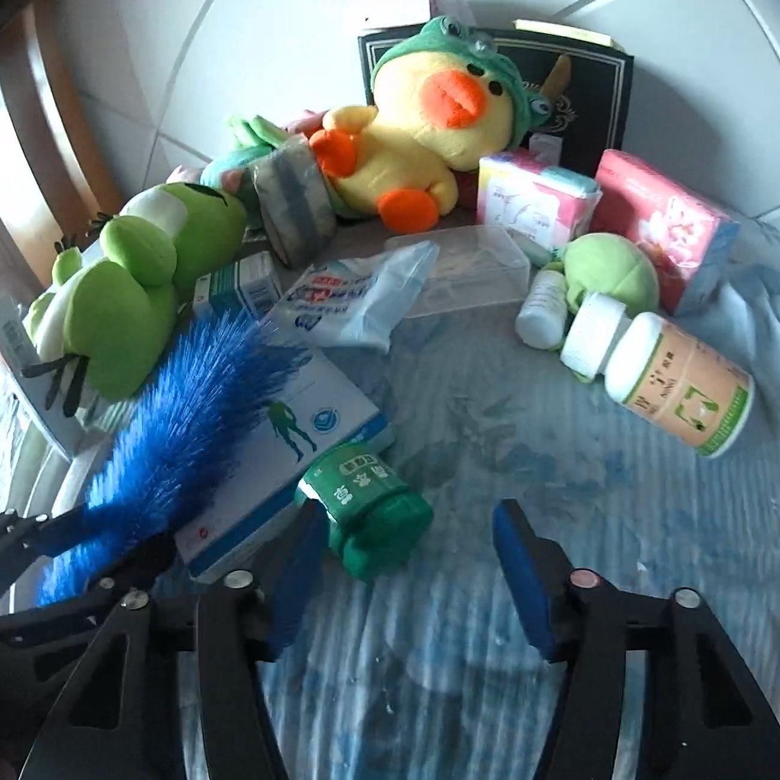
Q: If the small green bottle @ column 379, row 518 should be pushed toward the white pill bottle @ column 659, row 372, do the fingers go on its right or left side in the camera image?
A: Left.
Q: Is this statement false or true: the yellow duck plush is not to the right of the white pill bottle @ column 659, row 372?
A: True.
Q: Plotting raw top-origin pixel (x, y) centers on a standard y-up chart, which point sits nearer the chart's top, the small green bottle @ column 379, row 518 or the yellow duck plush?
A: The small green bottle.
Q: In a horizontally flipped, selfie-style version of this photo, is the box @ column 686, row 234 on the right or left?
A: Left.
